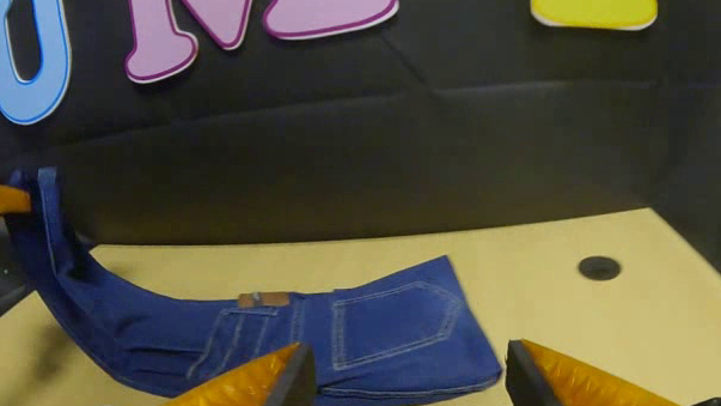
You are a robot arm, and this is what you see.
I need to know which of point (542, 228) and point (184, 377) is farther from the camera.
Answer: point (542, 228)
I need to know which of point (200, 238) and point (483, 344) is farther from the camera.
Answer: point (200, 238)
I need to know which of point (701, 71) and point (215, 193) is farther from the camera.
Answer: point (215, 193)
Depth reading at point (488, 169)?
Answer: 18.7 inches
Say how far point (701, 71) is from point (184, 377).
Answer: 29.9 inches
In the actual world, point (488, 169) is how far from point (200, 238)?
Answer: 18.8 inches
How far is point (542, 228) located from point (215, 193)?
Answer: 19.0 inches
